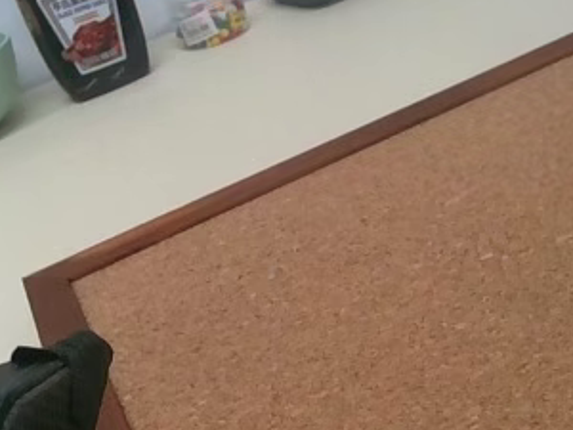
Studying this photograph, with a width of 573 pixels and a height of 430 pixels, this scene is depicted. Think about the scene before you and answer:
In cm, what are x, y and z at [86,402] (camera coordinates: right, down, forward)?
(-2.6, 2.5, 9.7)

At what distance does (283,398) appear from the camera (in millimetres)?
217

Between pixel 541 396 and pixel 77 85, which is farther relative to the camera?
pixel 77 85

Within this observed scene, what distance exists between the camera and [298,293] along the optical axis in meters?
0.263

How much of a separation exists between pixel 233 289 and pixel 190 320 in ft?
0.067

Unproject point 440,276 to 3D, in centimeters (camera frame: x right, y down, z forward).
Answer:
(5.1, 2.1, 24.9)

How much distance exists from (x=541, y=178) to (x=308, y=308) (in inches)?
4.10

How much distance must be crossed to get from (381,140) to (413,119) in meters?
0.020

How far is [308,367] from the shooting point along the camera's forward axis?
0.742 feet

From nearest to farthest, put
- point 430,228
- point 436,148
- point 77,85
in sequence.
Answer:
1. point 430,228
2. point 436,148
3. point 77,85

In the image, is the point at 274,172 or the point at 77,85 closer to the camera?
the point at 274,172

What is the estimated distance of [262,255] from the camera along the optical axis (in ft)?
0.961

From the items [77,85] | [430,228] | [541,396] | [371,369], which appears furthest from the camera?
[77,85]

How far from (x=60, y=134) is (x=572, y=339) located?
39.7cm

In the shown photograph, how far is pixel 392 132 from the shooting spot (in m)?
0.353

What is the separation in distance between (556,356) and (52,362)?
0.497 ft

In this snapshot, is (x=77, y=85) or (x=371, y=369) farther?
(x=77, y=85)

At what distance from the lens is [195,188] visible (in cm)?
38.0

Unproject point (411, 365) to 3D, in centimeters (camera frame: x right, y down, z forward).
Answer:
(3.6, 4.4, 21.4)

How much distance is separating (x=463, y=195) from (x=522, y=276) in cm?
5.9

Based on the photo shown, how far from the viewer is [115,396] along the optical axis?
0.786 ft

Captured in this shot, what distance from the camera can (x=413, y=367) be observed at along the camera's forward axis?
0.700ft

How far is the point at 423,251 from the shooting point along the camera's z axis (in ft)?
0.866
